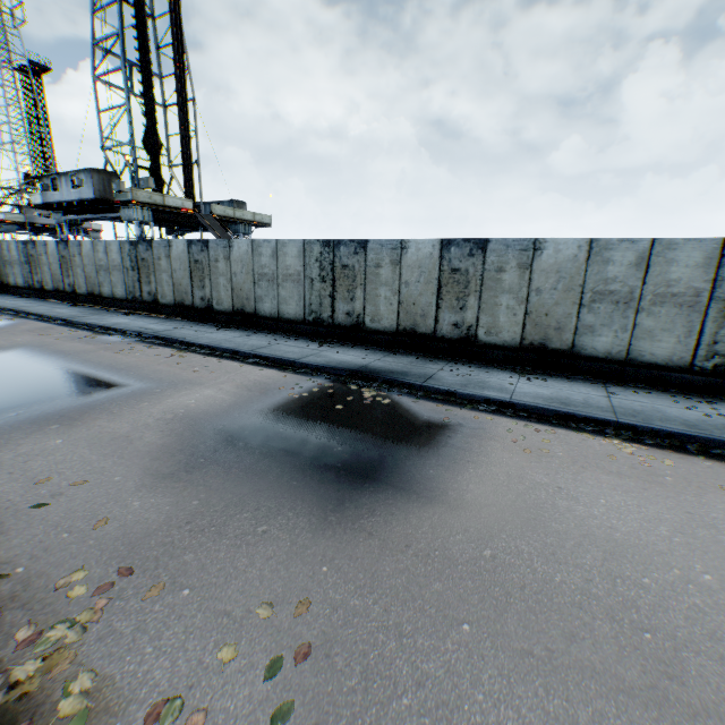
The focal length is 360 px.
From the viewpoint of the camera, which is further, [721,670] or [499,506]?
[499,506]

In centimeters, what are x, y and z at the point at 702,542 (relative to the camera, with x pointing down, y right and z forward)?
(196, 372, 396)

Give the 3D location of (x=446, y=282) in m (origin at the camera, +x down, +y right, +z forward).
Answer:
(-2.33, 2.46, 10.59)

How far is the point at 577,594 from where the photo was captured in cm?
326

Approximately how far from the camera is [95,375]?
882 centimetres

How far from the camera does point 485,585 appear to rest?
332 cm

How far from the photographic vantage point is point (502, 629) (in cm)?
291

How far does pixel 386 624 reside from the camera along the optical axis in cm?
292

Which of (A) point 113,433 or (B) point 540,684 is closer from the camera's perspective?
(B) point 540,684

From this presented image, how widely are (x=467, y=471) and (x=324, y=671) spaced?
10.5 feet

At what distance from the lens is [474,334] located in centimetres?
1053

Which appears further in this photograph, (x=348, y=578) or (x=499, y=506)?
(x=499, y=506)

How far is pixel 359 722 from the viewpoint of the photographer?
2287mm

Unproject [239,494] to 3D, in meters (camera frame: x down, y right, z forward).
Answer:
(1.64, -1.52, 4.49)

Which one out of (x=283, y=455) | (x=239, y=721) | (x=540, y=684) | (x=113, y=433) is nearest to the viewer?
(x=239, y=721)

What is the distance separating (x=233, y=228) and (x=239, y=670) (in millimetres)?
34919

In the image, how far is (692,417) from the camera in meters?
6.96

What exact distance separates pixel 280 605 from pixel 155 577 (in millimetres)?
1205

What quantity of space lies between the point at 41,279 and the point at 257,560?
2716cm

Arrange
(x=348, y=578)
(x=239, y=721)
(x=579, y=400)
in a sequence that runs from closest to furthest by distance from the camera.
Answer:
1. (x=239, y=721)
2. (x=348, y=578)
3. (x=579, y=400)

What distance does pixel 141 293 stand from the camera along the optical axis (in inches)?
695

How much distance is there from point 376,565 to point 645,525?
3214 millimetres

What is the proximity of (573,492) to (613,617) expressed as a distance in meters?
1.91
